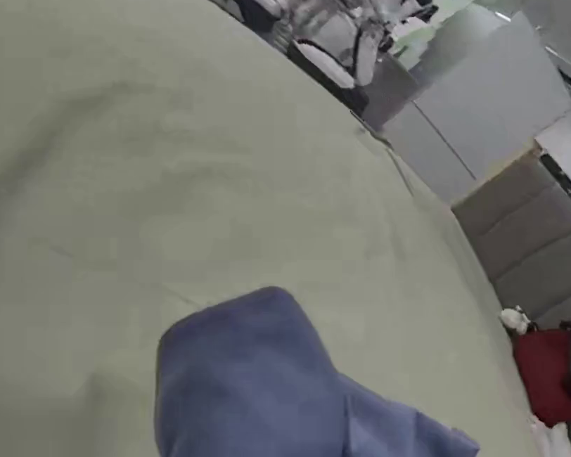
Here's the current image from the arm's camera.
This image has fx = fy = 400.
Give the 3D distance separating the point at (x=432, y=5) and the point at (x=66, y=373). Report lengths in cm. Leave out the unit.
314.1
Estimate the distance that separates the point at (x=512, y=421) and the point at (x=472, y=253). Report lengths in cm. Leave out the unit.
63.0
Depth to the point at (x=155, y=308), please. Report lengths in cm. Leave out the unit.
19.0
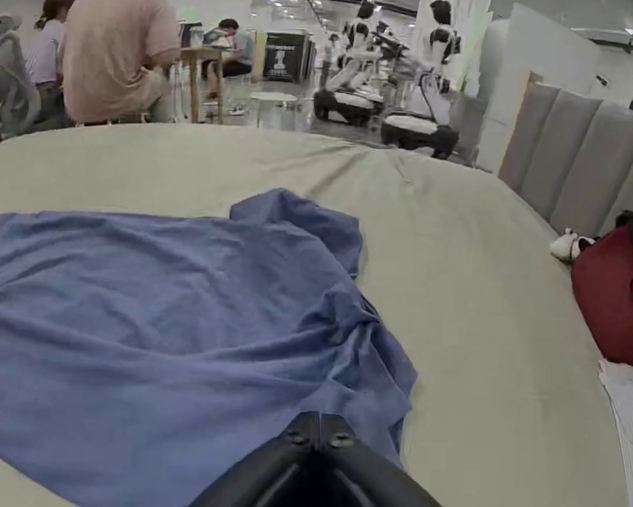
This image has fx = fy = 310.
Give the 3D distance separating the point at (x=387, y=323) and the point at (x=320, y=268). Report lengths in cm. Leave out the unit.
8.7
Estimate the distance that separates the point at (x=516, y=190) and the point at (x=473, y=208). Report lengths in cm. Leave out the unit.
31.6
Depth to the point at (x=516, y=190), please. Report lengths in cm. Leave out the unit.
76.3
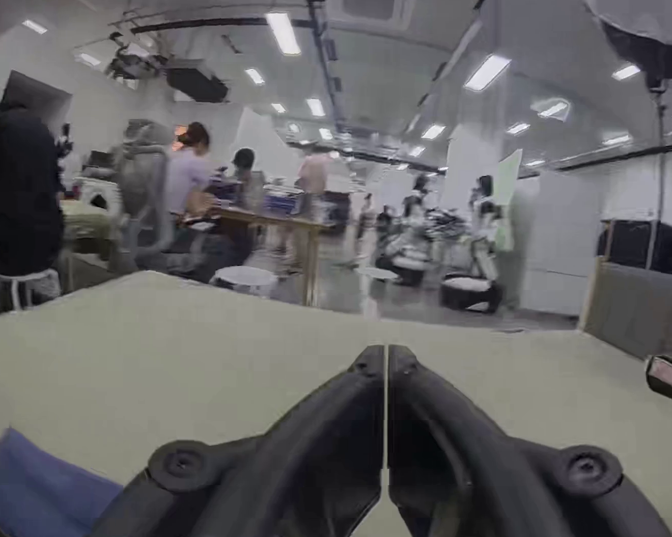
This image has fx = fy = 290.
Give the 3D distance separating the point at (x=206, y=272) and the point at (x=492, y=128). Report lengths in cm. Leave out the unit.
612.5
Estimate the distance that separates the point at (x=475, y=140) and the point at (x=444, y=339). Report lengths in cm. Leave out the unit.
581.0
Depth to the point at (x=475, y=140), please. Report lengths in cm. Leave out the unit.
523.7
